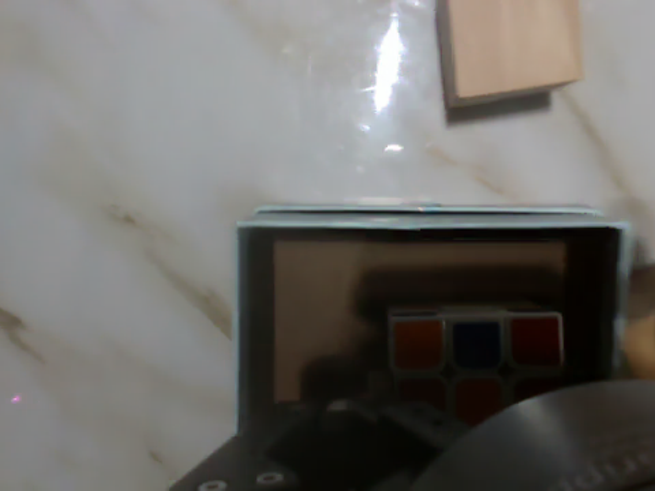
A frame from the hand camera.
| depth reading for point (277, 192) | 30.1 cm. |
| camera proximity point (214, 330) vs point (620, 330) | Point (620, 330). |
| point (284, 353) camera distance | 31.1 cm. |
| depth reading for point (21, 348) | 32.5 cm. |
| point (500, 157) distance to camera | 28.9 cm. |
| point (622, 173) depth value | 28.5 cm. |
